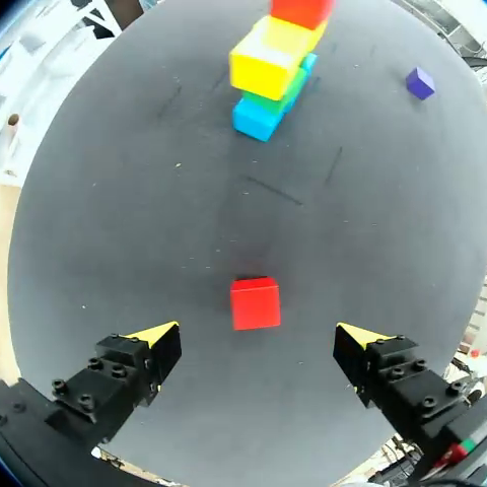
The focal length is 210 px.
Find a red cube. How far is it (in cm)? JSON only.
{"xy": [254, 296], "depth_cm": 14.0}
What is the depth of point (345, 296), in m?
0.173
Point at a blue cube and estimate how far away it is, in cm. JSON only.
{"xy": [254, 121], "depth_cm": 13.6}
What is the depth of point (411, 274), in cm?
17.7
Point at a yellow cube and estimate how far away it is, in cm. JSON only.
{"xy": [261, 78], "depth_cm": 8.7}
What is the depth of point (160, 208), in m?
0.161
